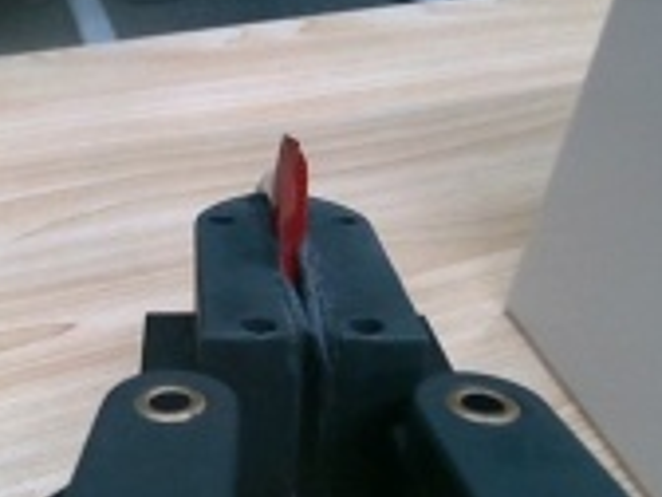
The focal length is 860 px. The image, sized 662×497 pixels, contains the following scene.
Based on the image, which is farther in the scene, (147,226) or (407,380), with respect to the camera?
(147,226)

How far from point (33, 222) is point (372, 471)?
0.788ft

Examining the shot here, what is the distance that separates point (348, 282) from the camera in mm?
93

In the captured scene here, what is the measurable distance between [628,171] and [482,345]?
0.076 m

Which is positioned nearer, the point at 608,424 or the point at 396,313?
the point at 396,313

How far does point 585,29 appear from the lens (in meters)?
0.461

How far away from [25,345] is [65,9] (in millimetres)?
1569

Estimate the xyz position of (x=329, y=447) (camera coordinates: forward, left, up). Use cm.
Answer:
(8.3, 0.1, -1.9)

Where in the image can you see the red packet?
(289, 207)

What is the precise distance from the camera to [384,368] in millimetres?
82

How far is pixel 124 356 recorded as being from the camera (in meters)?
0.257

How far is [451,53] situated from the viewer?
1.399 ft

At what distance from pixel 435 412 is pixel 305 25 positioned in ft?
1.240

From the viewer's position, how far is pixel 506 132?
38.0 centimetres

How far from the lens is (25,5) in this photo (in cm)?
167.4

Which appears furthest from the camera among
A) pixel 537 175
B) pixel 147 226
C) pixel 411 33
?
pixel 411 33

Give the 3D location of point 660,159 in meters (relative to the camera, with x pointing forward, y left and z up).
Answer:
(0.222, -0.078, 0.022)

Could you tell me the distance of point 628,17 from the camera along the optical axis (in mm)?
222
